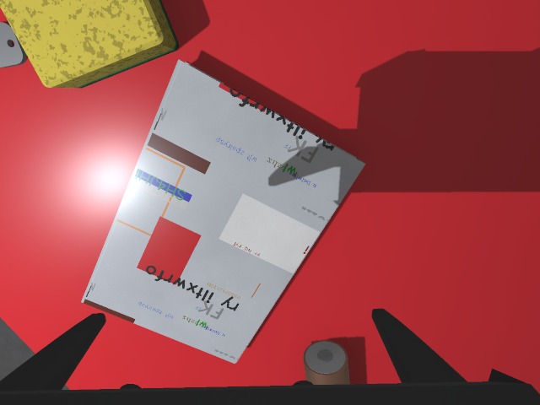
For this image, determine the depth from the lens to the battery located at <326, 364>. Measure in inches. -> 9.0 inches
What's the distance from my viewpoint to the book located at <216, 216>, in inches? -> 7.7 inches
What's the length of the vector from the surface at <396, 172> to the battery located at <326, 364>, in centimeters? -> 14.5 centimeters
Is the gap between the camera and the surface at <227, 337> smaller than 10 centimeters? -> Nope
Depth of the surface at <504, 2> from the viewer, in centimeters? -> 17.2 centimeters
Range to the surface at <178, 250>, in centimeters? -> 20.4 centimeters
